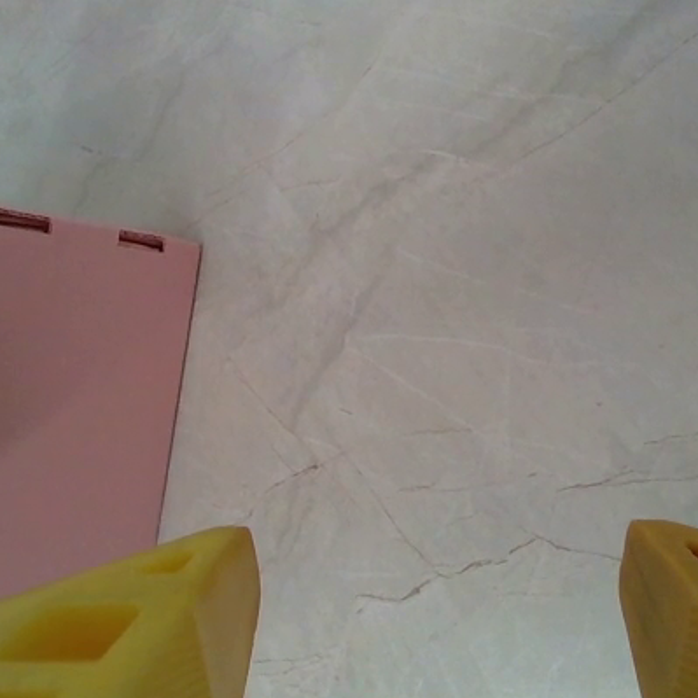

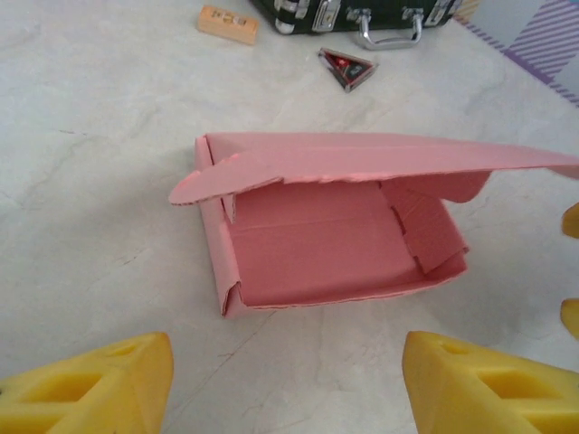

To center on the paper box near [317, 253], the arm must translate right.
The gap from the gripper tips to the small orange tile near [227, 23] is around 36 centimetres.
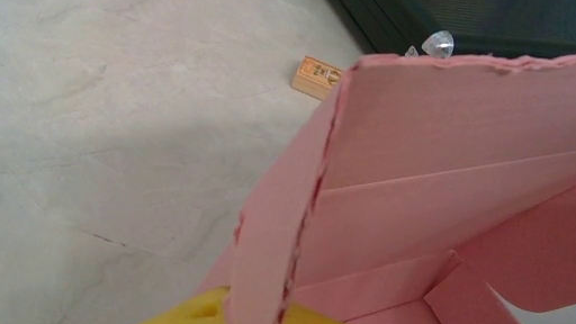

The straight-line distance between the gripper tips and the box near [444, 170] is 6 centimetres.
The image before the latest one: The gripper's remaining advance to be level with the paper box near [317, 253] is 14 centimetres.
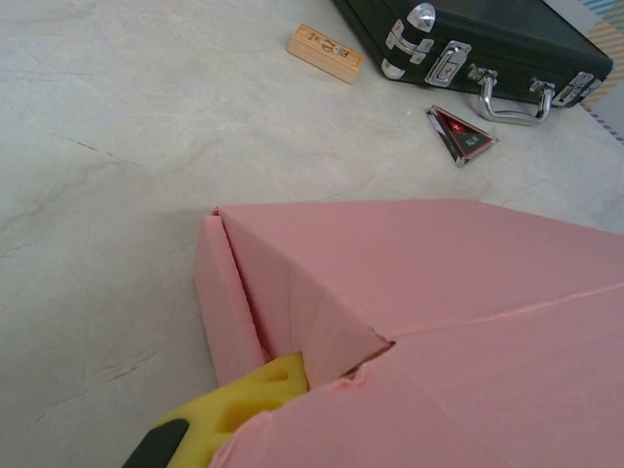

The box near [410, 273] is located 4 centimetres from the end effector's fingertips.
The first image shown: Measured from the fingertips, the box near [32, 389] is 18 centimetres away.
